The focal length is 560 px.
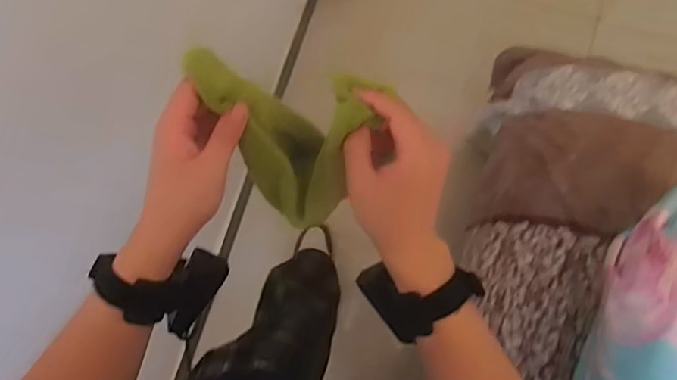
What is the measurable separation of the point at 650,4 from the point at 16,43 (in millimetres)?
2271

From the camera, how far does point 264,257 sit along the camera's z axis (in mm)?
1502

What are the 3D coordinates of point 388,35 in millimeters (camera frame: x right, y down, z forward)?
(152, -473, 1733)

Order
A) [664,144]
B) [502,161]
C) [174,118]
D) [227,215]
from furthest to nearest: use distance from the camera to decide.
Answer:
[227,215] → [502,161] → [664,144] → [174,118]

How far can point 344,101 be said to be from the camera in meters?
0.420

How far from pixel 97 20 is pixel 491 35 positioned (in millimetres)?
2184

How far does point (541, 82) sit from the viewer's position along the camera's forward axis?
41.12 inches

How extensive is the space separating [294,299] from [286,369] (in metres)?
0.513

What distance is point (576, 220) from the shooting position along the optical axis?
35.73 inches

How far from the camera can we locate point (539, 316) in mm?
885

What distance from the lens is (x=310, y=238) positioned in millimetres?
1465

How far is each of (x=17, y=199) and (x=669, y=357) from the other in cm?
66.4

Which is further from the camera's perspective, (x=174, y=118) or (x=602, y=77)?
(x=602, y=77)

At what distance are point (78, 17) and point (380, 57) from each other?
3.998 ft

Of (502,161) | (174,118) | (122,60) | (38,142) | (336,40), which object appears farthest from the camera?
(336,40)

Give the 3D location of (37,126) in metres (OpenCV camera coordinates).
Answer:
(-0.301, -0.064, 0.565)

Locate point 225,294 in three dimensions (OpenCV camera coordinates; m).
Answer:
(-0.298, 0.276, 1.483)

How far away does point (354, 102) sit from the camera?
0.417 metres

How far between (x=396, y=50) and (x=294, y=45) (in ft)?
1.136

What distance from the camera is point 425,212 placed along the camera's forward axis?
1.413 ft

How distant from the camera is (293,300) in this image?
124.8 cm

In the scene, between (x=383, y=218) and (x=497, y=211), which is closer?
(x=383, y=218)

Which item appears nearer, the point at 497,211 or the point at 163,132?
the point at 163,132
